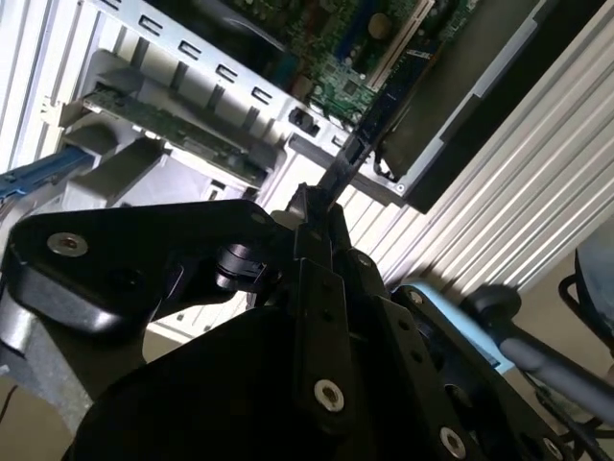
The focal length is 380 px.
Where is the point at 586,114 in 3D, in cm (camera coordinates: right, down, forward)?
(29.1, -11.9, 39.0)

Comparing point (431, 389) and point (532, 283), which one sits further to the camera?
point (532, 283)

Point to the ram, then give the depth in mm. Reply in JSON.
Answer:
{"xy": [347, 161], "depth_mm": 153}

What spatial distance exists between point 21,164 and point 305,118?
0.360 m

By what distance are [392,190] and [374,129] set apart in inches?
4.20

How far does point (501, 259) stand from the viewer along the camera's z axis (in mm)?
473

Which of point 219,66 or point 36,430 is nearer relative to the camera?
point 219,66

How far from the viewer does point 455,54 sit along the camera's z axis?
0.326 m

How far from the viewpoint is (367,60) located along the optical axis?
1.141 feet

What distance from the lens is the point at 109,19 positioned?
344 mm

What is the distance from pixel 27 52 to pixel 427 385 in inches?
17.68

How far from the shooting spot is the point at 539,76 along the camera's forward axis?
0.694 ft

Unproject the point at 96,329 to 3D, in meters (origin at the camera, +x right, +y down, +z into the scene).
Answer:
(-0.037, 0.017, 0.066)

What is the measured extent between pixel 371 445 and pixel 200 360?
0.110 ft

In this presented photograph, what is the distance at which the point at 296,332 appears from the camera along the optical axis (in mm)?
75

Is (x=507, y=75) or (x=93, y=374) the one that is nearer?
(x=93, y=374)

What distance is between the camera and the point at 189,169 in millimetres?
404

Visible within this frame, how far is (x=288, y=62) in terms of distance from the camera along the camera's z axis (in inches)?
13.39
